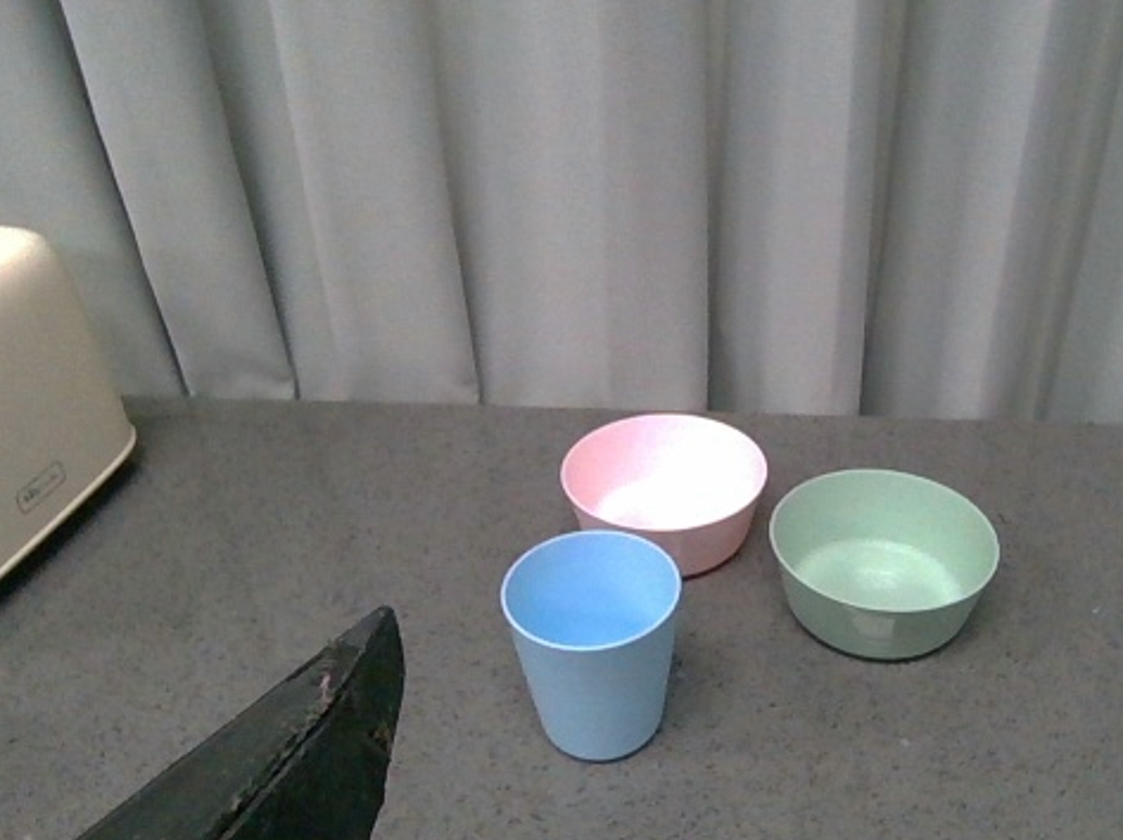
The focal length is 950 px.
The longest side of the cup located at (589, 599) is approximately ten centimetres.
A gripper closing on the cup located at (589, 599) needs an opening of about seven centimetres.
